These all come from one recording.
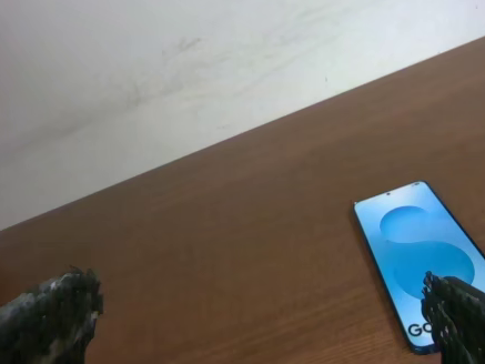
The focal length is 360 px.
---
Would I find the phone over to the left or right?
right
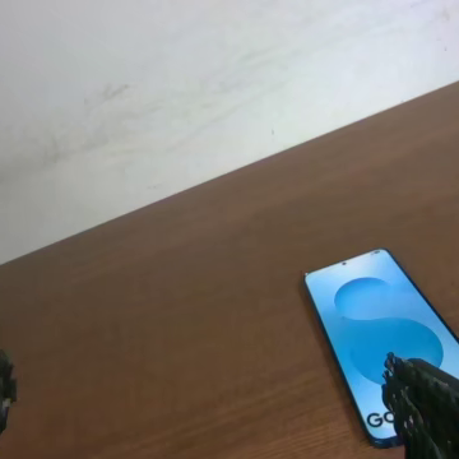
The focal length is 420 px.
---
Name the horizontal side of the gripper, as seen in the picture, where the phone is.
right
